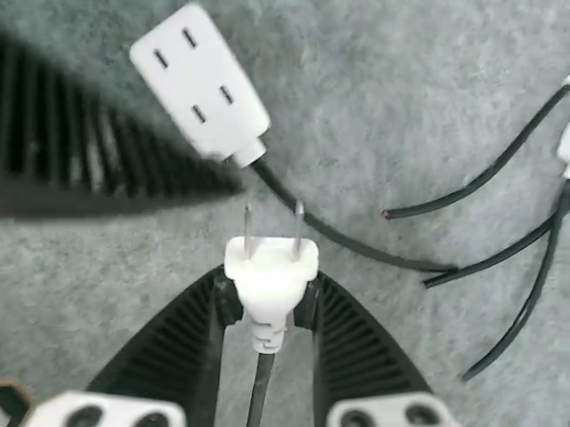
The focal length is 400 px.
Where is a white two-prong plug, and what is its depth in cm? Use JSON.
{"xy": [270, 266], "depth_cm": 11.9}
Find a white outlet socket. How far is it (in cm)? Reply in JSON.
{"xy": [200, 80], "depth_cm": 15.1}
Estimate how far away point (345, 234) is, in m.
0.20
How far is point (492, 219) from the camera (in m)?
0.22
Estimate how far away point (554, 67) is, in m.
0.21
